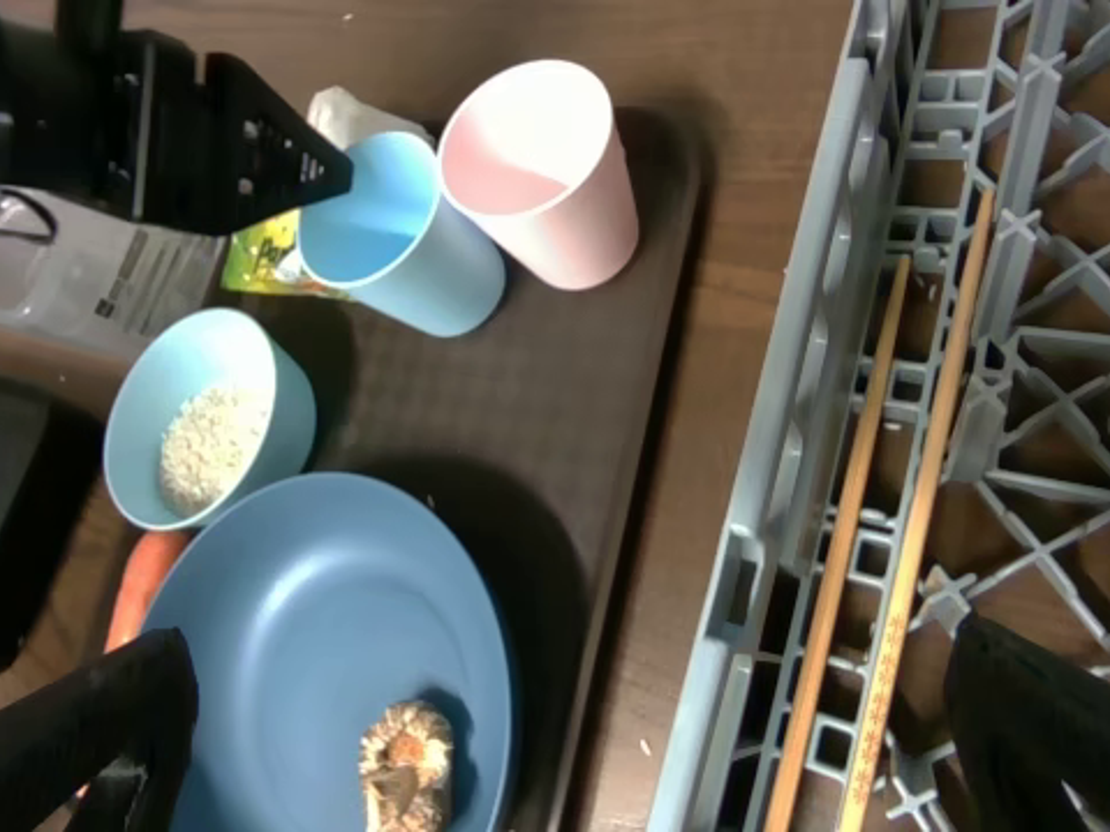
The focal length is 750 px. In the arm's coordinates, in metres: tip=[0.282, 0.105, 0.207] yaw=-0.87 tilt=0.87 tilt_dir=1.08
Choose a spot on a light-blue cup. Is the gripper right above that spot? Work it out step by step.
Light-blue cup: at (213, 350)
Where the gripper would land: (787, 695)
Offset right in the image ≈ -0.290 m
Offset up in the image ≈ 0.178 m
Image right, in the arm's axes = (cos(yaw), sin(yaw)) = (cos(-0.87), sin(-0.87)) = (0.645, -0.764)
Image up, in the arm's axes = (-sin(yaw), cos(yaw)) = (0.764, 0.645)
Move = offset right × image right + offset up × image up = -0.290 × (0.645, -0.764) + 0.178 × (0.764, 0.645) = (-0.051, 0.336) m
Goal = tip + move = (0.282, 0.105) + (-0.051, 0.336) = (0.231, 0.441) m
Distance to move = √((-0.051)² + 0.336²) = 0.340 m
Lined up (within 0.02 m)? 0.340 ≥ 0.02, so no
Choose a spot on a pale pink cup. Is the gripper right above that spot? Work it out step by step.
Pale pink cup: at (533, 160)
Where the gripper would land: (787, 695)
Offset right in the image ≈ -0.085 m
Offset up in the image ≈ 0.227 m
Image right, in the arm's axes = (cos(yaw), sin(yaw)) = (cos(-0.87), sin(-0.87)) = (0.645, -0.764)
Image up, in the arm's axes = (-sin(yaw), cos(yaw)) = (0.764, 0.645)
Move = offset right × image right + offset up × image up = -0.085 × (0.645, -0.764) + 0.227 × (0.764, 0.645) = (0.119, 0.211) m
Goal = tip + move = (0.282, 0.105) + (0.119, 0.211) = (0.401, 0.316) m
Distance to move = √(0.119² + 0.211²) = 0.242 m
Lined up (within 0.02 m)? 0.242 ≥ 0.02, so no
